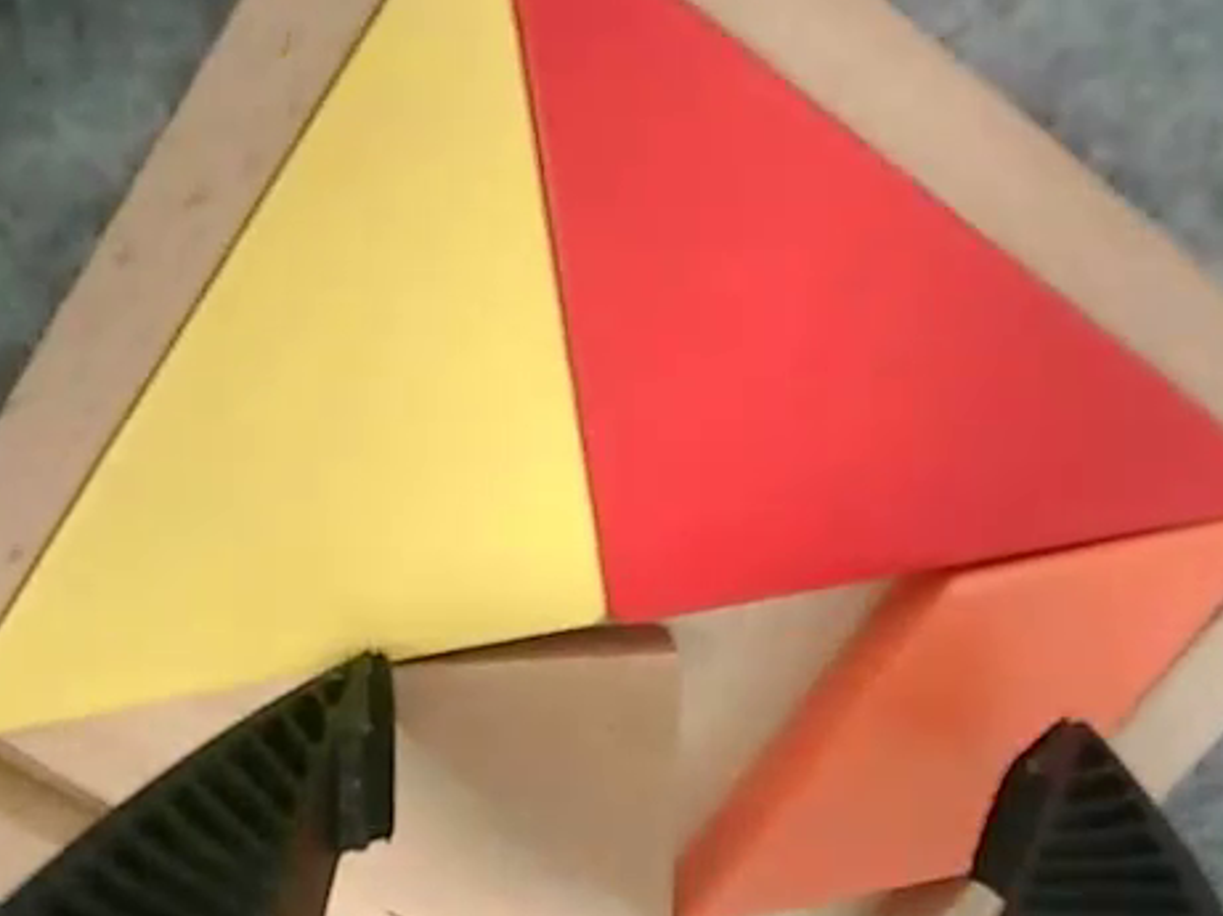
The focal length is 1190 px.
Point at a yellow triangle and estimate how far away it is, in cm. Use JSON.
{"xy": [343, 471], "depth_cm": 11.3}
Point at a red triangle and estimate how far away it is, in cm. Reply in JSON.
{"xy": [831, 391], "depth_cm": 11.1}
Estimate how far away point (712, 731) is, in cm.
13.2
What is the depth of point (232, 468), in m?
0.112
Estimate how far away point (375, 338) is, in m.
0.108
